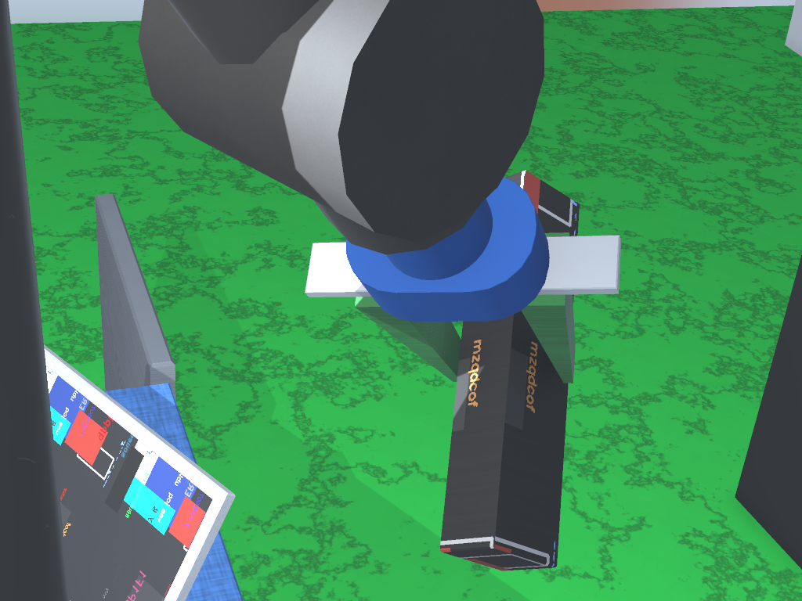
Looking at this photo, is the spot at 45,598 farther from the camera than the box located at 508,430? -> no
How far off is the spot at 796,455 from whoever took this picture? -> 200.0 centimetres.
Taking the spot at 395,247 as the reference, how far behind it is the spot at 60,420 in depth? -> About 43.1 centimetres further away.
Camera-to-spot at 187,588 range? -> The spot at 187,588 sits about 73.9 centimetres away.
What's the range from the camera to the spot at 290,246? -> I'd estimate 294.0 centimetres.
